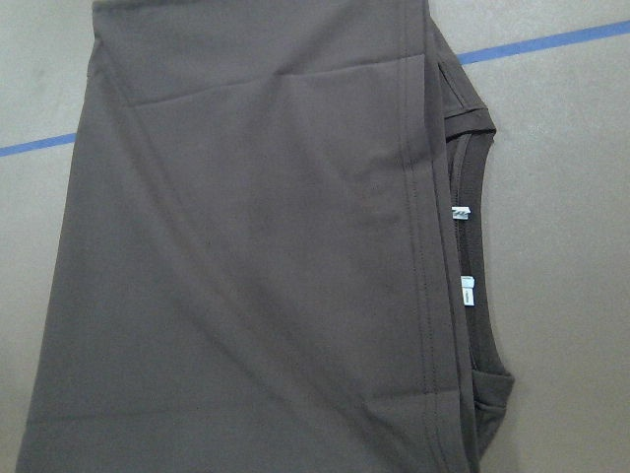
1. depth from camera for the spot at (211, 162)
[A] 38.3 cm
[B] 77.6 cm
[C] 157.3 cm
A
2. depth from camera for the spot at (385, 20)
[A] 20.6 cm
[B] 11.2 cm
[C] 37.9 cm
C
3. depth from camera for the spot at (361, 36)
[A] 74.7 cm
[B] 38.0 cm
B
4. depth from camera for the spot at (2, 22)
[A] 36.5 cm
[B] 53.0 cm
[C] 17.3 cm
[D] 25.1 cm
B
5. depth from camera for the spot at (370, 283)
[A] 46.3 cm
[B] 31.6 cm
B
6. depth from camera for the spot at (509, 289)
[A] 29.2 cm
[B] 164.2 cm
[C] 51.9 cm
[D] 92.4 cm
A
